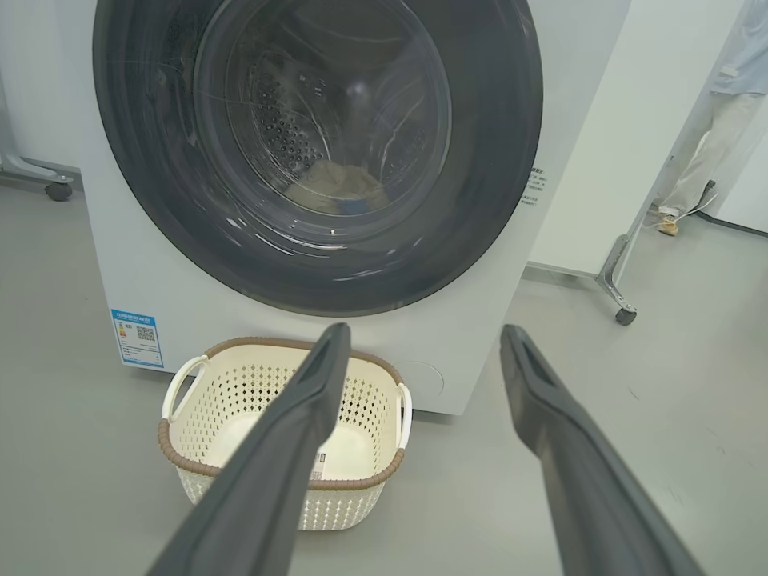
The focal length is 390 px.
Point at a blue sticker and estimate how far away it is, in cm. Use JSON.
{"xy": [134, 325], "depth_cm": 56.1}
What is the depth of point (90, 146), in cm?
42.9
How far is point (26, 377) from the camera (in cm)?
56.7
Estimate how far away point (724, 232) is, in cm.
291.9
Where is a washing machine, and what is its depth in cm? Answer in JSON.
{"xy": [326, 141], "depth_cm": 48.5}
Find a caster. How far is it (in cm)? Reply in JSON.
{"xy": [59, 190], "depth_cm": 103.5}
